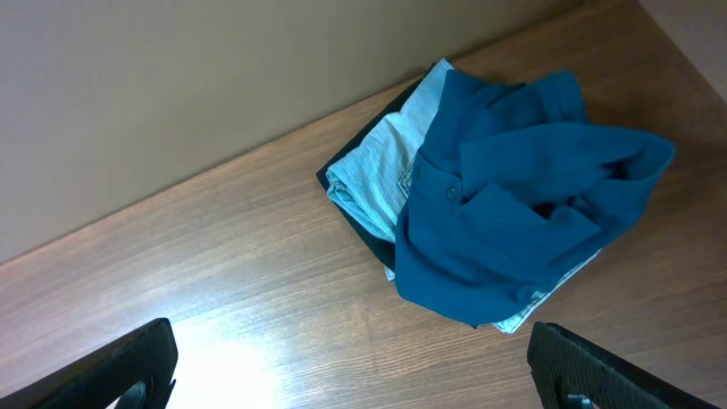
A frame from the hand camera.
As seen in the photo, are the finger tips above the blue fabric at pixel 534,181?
No.
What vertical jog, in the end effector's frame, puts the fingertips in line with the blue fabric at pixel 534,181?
Move 45 mm down.
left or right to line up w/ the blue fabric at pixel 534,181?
right
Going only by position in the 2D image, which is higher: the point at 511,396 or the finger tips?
The finger tips are higher in the 2D image.
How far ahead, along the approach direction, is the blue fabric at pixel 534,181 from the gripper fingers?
Still 232 mm.
